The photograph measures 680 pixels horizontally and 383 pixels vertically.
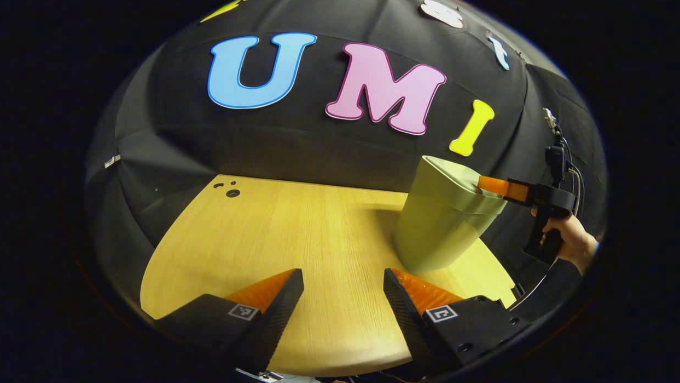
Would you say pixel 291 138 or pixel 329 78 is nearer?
pixel 329 78

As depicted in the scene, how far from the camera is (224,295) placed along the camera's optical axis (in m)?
0.243

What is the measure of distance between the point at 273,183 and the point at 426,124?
644 millimetres

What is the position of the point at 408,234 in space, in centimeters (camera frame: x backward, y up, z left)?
(-44.4, -13.2, -18.8)

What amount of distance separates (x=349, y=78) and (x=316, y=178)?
430 mm

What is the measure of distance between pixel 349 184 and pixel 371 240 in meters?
0.291

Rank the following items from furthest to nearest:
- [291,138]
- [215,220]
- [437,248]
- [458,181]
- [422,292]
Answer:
[291,138] → [215,220] → [437,248] → [458,181] → [422,292]

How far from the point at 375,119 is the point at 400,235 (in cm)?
41.7

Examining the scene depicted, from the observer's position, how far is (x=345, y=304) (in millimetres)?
297

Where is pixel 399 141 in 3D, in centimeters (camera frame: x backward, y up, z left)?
(-58.0, 20.6, -21.2)

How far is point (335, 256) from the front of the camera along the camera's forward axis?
422 mm

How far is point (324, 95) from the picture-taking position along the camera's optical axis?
0.451 m

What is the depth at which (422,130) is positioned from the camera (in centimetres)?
54.0

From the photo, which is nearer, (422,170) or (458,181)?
(458,181)

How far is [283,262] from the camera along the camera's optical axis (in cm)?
37.0

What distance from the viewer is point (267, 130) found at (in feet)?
1.670

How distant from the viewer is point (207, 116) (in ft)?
1.352

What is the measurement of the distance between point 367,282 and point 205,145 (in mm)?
733

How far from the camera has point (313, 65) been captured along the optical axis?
1.237ft

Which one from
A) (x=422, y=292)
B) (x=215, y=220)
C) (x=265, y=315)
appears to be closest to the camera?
(x=265, y=315)

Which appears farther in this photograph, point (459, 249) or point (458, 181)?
point (459, 249)

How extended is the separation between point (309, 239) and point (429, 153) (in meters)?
0.553

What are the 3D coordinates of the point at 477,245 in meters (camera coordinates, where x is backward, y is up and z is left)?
(-0.534, -0.249, -0.577)
